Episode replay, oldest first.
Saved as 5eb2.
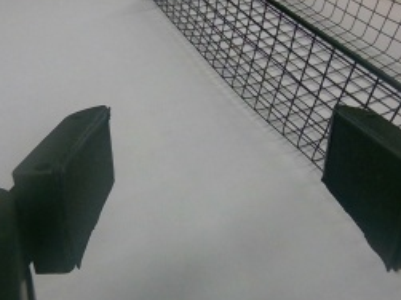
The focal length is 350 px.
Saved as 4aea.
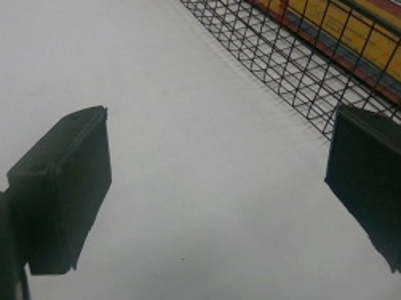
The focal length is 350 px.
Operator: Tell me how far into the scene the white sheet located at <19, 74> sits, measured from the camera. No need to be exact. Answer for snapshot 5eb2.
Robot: 0.26 meters
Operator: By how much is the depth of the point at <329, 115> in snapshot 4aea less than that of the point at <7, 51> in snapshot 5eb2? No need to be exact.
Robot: 0.07 meters
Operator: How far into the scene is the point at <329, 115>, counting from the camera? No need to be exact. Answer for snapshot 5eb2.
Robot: 0.24 meters
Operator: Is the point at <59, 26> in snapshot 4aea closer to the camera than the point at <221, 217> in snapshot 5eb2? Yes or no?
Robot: no
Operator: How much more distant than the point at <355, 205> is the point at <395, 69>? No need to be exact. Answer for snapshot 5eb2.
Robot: 0.19 meters
